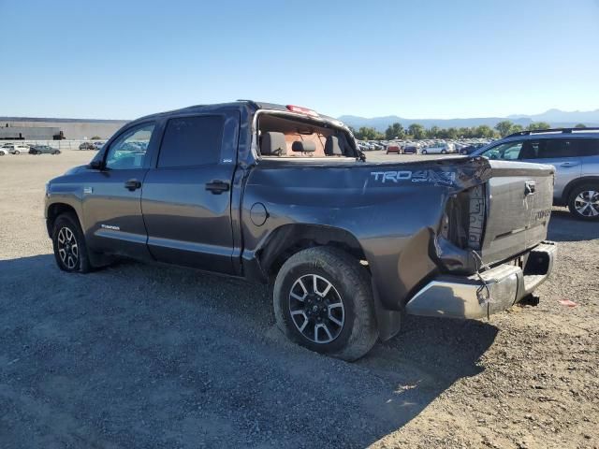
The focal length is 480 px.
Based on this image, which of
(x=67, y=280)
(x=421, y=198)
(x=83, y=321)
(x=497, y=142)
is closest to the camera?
(x=421, y=198)

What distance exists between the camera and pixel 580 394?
308cm

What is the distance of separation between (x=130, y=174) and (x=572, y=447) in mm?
4396

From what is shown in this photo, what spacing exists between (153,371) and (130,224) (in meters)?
2.03

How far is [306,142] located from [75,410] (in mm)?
3141

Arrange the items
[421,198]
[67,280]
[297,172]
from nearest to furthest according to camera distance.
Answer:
[421,198], [297,172], [67,280]

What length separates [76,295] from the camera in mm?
5102

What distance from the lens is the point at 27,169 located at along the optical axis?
29.0 m

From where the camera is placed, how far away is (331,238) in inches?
142

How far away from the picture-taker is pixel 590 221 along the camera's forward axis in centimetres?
958

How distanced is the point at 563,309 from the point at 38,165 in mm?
37225

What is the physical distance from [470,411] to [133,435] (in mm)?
2000

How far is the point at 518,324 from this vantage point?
13.8 ft

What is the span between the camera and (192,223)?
4344 millimetres

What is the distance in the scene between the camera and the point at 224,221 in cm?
408

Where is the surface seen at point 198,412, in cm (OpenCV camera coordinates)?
(-62, 116, 293)

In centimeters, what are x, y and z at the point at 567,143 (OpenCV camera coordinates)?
(556, -168, 988)

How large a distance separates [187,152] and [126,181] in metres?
0.88

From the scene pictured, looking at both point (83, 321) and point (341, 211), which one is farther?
point (83, 321)

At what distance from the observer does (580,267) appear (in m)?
6.04

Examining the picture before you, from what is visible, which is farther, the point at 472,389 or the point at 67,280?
the point at 67,280

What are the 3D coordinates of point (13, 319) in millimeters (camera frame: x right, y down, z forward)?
(-2677, 890, 4461)
